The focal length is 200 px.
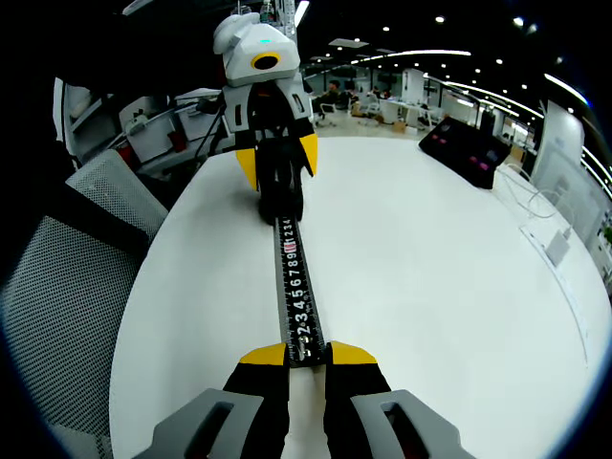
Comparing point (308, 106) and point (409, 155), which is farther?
point (409, 155)

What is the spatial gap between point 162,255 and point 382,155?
42.4cm

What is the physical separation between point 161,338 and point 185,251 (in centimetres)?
10.3

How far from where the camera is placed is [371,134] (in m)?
2.739

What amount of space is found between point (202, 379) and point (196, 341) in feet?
0.100

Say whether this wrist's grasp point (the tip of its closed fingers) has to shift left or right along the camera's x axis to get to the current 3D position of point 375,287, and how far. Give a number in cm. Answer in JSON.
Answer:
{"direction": "right", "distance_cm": 5.1}

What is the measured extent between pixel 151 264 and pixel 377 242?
0.252 metres

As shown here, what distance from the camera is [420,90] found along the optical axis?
3.363 meters

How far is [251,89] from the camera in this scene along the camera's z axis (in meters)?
0.171

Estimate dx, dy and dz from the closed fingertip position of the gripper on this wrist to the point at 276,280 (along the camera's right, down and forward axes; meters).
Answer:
(-0.029, -0.032, 0.040)

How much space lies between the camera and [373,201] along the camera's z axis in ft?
0.801

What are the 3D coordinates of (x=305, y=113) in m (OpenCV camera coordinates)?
(-0.002, -0.146, 0.192)

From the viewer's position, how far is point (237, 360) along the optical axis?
116 millimetres

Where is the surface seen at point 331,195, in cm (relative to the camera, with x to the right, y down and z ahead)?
(3.1, -6.4, 25.8)

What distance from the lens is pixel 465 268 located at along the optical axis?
0.159 m

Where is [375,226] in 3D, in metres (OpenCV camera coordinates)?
(0.073, -0.020, 0.209)

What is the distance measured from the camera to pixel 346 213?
22.7cm

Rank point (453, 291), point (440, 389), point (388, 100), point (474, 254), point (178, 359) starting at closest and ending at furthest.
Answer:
point (440, 389) → point (178, 359) → point (453, 291) → point (474, 254) → point (388, 100)

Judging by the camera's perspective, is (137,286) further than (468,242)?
No

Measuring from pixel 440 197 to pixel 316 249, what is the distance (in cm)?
21.7

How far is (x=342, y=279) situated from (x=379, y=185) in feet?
0.591

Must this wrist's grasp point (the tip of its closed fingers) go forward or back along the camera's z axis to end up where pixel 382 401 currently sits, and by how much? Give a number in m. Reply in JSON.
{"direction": "back", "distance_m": 0.079}

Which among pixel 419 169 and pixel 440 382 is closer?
pixel 440 382

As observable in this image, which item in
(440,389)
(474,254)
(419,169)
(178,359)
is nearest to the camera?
(440,389)

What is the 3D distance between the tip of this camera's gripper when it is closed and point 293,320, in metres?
0.018

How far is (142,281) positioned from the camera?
0.166 metres

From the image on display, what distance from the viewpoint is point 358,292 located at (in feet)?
0.501
